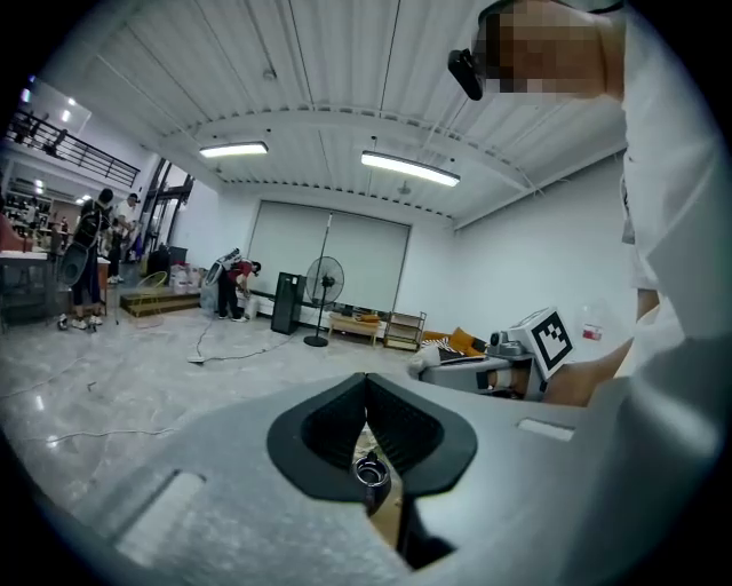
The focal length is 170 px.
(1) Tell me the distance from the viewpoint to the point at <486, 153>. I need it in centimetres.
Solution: 148.8 centimetres.
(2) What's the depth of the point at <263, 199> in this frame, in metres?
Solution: 3.421 metres.
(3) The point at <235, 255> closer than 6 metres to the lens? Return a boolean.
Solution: True
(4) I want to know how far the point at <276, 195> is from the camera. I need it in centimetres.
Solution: 336.9 centimetres.
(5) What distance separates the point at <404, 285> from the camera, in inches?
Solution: 142.7 inches.
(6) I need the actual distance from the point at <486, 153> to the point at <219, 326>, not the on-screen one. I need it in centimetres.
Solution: 452.2 centimetres.
